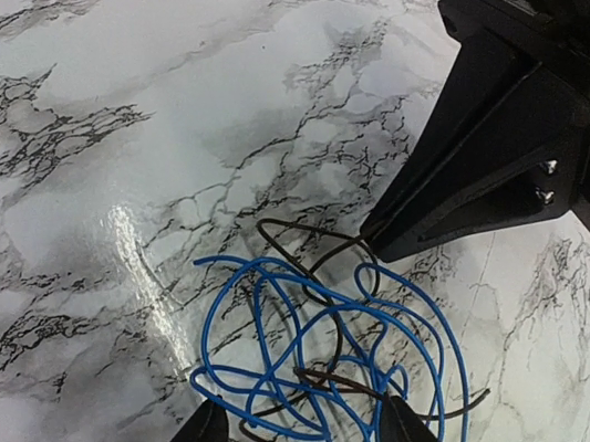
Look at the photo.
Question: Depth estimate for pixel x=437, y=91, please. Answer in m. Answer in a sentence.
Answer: Pixel x=437, y=91 is at a depth of 0.237 m.

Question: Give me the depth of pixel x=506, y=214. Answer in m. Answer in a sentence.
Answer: The distance from the camera to pixel x=506, y=214 comes out to 0.120 m.

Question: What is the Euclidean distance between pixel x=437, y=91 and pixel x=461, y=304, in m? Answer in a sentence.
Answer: The distance separating pixel x=437, y=91 and pixel x=461, y=304 is roughly 0.147 m.

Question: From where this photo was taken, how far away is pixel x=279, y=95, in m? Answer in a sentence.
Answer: From the lens, pixel x=279, y=95 is about 0.181 m away.

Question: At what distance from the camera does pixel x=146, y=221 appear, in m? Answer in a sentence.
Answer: From the viewpoint of this photo, pixel x=146, y=221 is 0.135 m away.

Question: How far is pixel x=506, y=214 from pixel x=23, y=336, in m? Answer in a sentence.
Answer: The Euclidean distance from pixel x=506, y=214 to pixel x=23, y=336 measures 0.177 m.

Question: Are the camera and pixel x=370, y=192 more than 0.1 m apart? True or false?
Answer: true

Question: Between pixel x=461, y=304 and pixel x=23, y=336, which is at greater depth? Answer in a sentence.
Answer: Between pixel x=23, y=336 and pixel x=461, y=304, the one that lies farther from the camera is pixel x=461, y=304.

